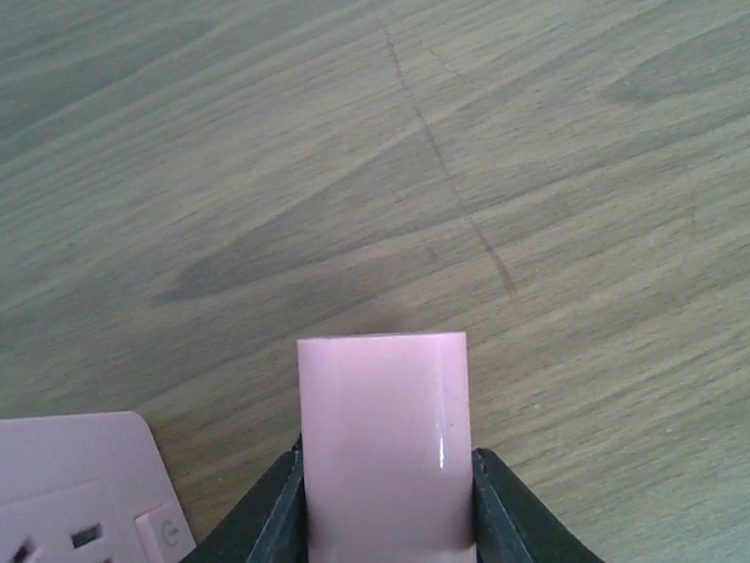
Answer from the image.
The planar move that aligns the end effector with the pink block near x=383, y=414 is 1 mm to the left and 25 mm up.
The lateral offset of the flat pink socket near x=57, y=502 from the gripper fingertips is 57 mm to the left.
